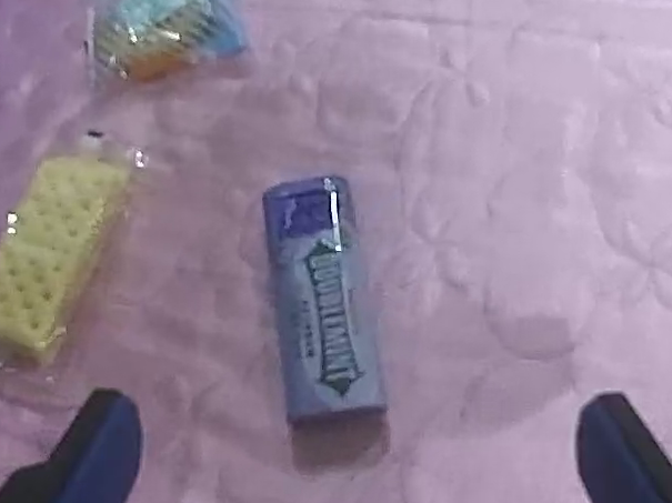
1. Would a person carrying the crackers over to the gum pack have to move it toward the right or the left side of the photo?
right
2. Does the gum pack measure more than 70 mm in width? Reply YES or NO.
NO
